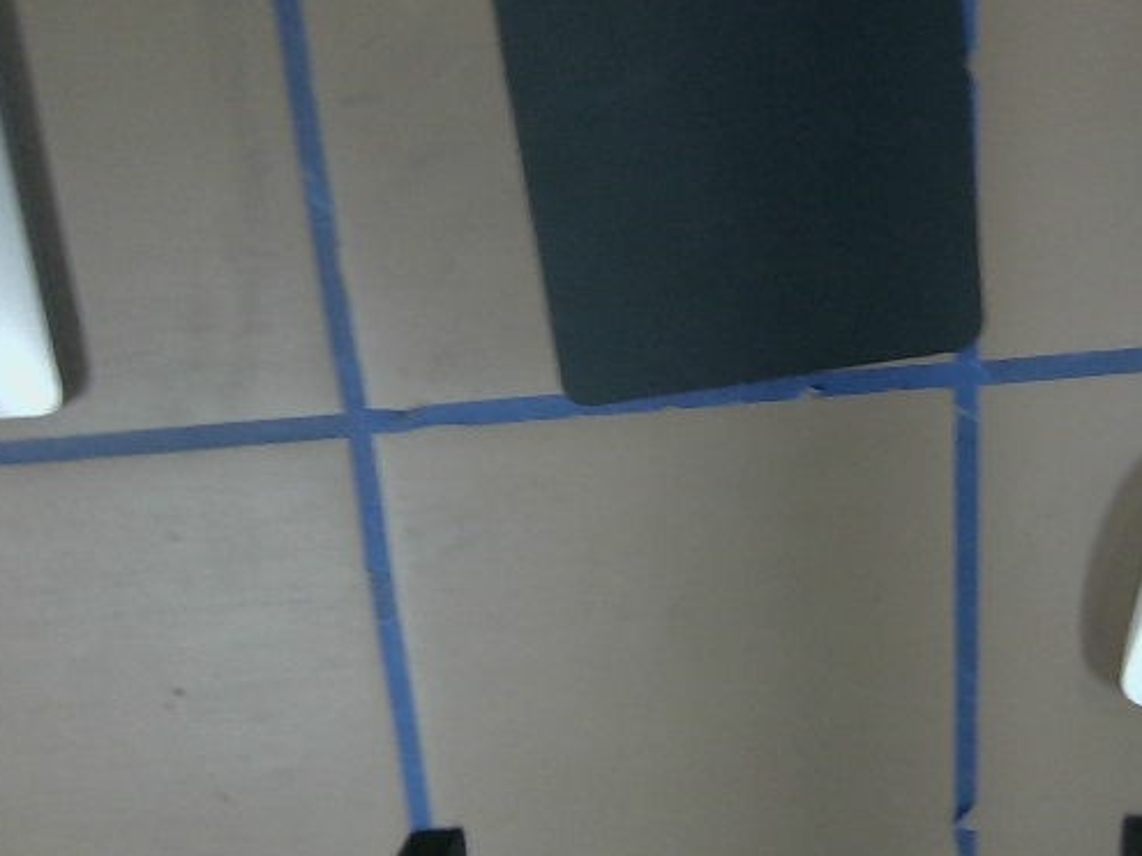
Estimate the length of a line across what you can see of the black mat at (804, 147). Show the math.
Actual span ≈ 16.5 cm
Edges: (520, 156), (975, 142)
Apparent span = √((975 - 520)² + (156 - 142)²) = 455 px
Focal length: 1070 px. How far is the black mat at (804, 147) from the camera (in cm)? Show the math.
Distance = focal length · actual span / apparent span = 1070 · 16.5 / 455 = 38.8 cm
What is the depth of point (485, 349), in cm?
41.2
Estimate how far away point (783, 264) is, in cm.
40.2
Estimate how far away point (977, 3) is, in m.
0.379
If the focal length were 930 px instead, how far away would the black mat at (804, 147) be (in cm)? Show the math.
Distance = focal length · actual span / apparent span = 930 · 16.5 / 455 = 33.7 cm
